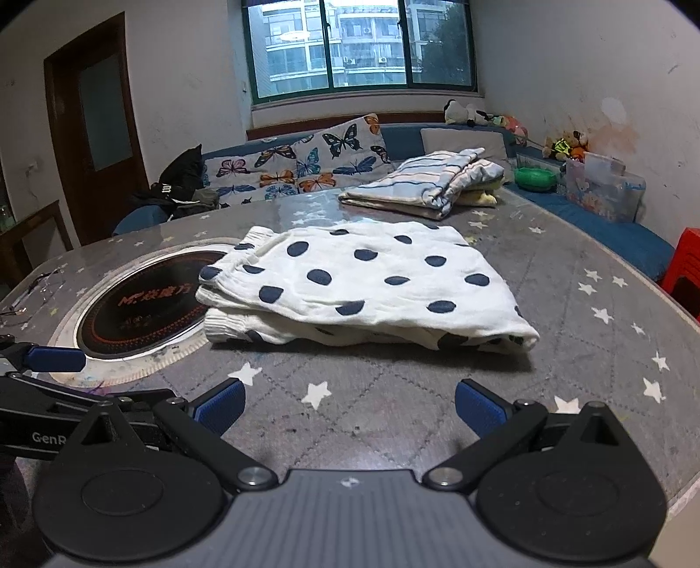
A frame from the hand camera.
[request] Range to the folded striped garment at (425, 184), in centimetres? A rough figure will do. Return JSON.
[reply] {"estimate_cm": 46}
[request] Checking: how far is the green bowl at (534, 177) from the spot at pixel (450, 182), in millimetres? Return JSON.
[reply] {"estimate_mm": 1576}
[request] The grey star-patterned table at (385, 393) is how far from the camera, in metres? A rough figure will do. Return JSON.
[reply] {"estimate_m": 0.20}
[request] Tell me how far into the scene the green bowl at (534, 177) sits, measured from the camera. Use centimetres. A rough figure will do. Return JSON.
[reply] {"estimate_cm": 159}
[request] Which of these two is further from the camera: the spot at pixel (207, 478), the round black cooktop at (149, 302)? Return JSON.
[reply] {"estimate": "round black cooktop at (149, 302)"}
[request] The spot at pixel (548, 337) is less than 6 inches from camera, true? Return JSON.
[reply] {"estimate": false}
